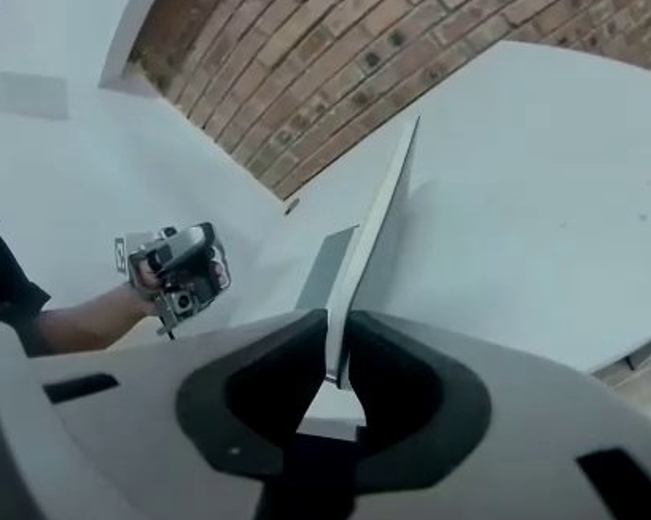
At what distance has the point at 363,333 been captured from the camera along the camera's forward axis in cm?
9.7

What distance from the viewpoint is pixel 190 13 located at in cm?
36.5

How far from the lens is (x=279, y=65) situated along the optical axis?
458mm

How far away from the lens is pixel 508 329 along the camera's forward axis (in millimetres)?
154

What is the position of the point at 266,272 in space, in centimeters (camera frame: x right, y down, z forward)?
(-13.5, 3.1, 56.2)

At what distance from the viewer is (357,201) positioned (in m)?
0.425

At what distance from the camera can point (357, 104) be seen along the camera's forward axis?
1.657 feet

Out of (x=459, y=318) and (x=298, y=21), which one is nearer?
(x=459, y=318)

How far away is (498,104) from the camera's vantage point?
0.268 meters

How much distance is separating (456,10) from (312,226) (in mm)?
585

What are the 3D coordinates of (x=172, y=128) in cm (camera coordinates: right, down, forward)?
(-45.9, -35.9, 57.4)

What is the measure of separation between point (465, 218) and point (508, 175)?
0.072 meters

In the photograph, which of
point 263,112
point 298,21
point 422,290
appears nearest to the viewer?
point 422,290

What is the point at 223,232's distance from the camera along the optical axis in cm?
65.1

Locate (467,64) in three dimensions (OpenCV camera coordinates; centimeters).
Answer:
(32.9, -43.6, 37.8)

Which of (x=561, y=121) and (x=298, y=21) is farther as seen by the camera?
(x=298, y=21)

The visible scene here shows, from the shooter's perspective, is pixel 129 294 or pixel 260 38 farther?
pixel 260 38

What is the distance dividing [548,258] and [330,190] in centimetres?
46.3

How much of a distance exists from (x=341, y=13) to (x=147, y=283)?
0.625 m

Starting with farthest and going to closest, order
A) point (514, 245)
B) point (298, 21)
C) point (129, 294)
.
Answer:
point (298, 21), point (129, 294), point (514, 245)

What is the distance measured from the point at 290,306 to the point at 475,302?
0.942 ft

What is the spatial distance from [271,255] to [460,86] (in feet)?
1.917

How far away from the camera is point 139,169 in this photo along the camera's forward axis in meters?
0.524
